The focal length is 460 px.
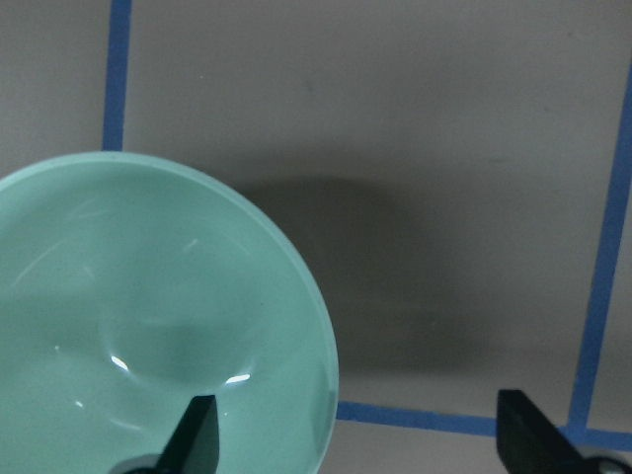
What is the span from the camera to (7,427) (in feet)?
0.594

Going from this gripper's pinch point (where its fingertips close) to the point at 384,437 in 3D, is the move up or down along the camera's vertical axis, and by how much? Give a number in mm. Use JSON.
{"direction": "down", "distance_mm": 38}

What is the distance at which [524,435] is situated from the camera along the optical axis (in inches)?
4.92

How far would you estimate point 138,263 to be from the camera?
201mm

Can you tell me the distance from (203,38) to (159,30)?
0.020 meters

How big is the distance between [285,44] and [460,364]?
0.541 ft

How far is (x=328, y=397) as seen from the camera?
16.8 cm

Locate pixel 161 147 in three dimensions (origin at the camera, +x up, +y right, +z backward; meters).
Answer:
(0.041, -0.071, -0.207)

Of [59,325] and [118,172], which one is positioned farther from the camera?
[59,325]

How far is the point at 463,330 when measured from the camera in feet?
0.694

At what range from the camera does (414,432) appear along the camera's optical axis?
218 millimetres

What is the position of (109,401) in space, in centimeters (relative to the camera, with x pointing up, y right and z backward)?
(-7.3, -9.3, -20.4)

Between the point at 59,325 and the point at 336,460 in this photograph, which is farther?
the point at 336,460

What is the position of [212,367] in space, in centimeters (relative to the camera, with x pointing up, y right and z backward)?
(-5.8, -4.8, -20.7)

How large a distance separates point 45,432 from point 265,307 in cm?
10.4

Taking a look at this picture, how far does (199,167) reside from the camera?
0.207 metres

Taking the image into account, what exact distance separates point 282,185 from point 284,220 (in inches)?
0.63

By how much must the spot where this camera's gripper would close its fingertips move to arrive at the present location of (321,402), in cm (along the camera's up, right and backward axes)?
(-0.4, -1.1, -1.2)

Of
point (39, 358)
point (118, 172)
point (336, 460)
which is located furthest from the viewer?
point (336, 460)

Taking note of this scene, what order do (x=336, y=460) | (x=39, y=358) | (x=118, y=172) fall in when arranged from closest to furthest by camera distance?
(x=118, y=172)
(x=39, y=358)
(x=336, y=460)

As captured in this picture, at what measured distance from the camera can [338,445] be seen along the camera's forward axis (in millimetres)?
221

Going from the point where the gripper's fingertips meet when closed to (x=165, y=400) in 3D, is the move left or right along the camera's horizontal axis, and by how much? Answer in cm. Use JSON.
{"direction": "left", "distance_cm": 8.2}

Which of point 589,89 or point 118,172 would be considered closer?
point 118,172

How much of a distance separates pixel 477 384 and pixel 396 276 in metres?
0.064

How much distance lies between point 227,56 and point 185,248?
0.282 feet

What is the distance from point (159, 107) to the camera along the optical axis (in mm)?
205

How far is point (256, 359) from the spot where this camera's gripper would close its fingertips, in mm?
59
